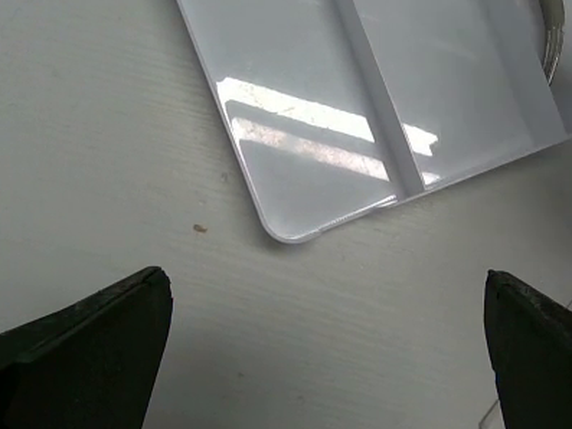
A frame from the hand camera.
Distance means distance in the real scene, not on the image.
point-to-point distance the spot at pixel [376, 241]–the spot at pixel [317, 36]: 115 mm
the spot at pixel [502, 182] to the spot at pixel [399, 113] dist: 71 mm
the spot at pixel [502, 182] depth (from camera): 311 mm
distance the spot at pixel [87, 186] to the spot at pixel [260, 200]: 87 mm
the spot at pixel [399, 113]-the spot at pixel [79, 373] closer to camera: The spot at pixel [79, 373]
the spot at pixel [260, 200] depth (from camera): 301 mm
